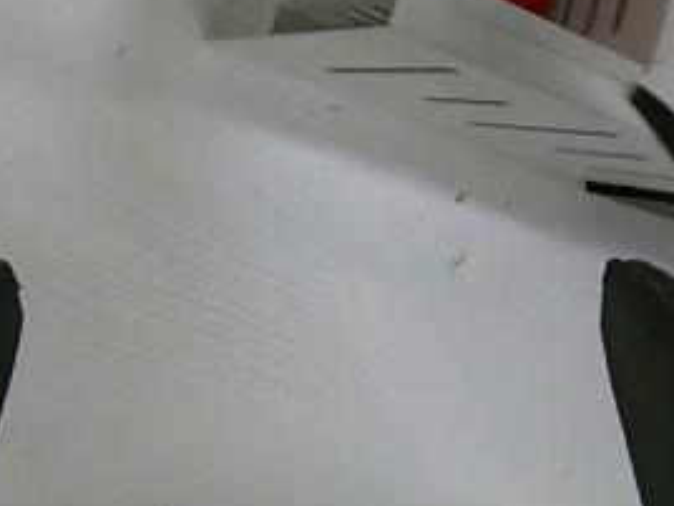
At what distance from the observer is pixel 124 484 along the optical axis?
35.9cm

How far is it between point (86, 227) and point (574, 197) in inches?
8.59

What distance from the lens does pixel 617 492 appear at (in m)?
0.478

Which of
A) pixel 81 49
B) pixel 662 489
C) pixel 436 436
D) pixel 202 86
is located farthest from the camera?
pixel 436 436

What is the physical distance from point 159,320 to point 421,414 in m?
0.124

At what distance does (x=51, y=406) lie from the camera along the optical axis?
0.342 m

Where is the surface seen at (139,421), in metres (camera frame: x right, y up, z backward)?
(-0.071, -0.060, -0.358)

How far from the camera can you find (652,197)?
410 millimetres

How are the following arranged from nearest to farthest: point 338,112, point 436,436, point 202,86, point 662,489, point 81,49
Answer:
point 662,489
point 81,49
point 202,86
point 338,112
point 436,436

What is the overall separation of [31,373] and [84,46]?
112 mm

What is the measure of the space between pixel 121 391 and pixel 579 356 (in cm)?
21.3

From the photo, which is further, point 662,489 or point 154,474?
point 154,474

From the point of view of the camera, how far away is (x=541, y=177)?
0.431 meters

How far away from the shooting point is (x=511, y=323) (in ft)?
1.422

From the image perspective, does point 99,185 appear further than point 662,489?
Yes

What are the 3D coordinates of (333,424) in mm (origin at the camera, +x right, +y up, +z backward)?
(-1, -67, -398)

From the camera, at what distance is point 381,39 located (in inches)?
9.97

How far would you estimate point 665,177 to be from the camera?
0.359m

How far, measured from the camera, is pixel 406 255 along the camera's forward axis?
1.318 ft

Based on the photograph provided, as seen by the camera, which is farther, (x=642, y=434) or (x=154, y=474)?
(x=154, y=474)

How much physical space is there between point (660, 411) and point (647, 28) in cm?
18.5

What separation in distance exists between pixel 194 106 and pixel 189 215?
3.9cm

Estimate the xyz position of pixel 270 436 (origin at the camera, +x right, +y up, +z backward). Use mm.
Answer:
(-26, -70, -385)
